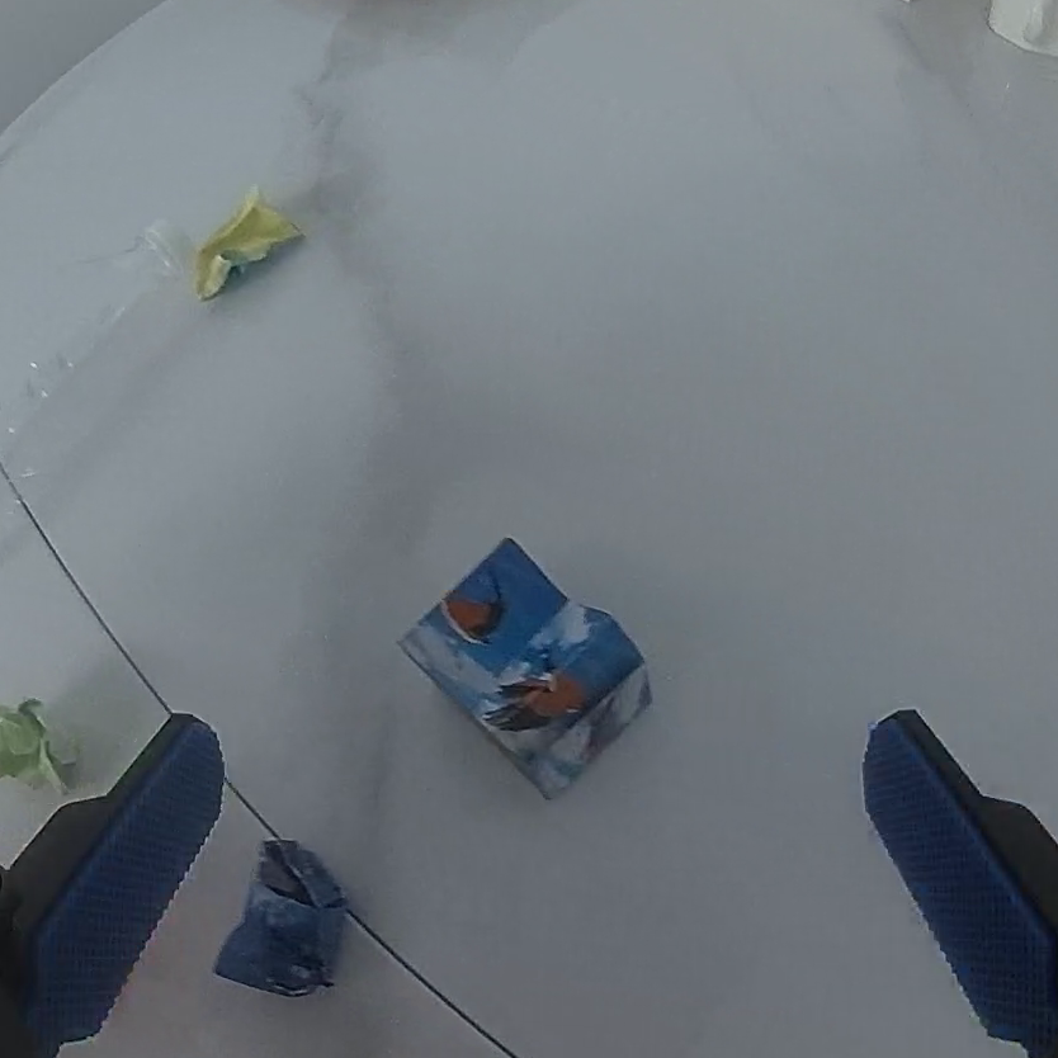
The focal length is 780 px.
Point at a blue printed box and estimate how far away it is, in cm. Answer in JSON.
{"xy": [546, 671], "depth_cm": 21.6}
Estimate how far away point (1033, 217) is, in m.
0.34
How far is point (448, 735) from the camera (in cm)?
25.2
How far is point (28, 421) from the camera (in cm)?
34.8
